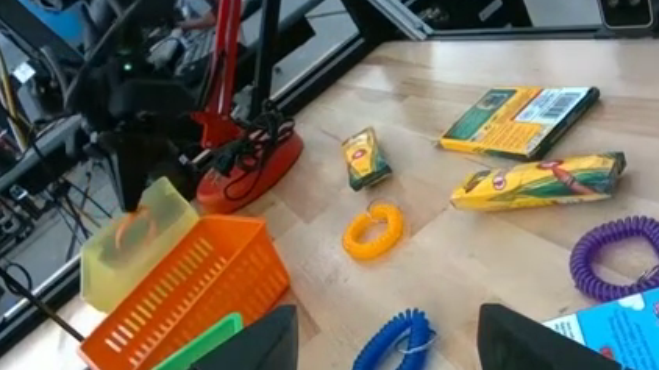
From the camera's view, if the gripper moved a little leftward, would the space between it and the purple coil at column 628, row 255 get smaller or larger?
Larger
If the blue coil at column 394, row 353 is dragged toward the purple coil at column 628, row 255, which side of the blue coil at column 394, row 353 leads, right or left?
Right
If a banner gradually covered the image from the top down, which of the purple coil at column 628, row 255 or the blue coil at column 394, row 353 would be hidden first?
The purple coil
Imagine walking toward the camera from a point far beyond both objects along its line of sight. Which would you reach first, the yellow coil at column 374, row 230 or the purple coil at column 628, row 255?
The yellow coil
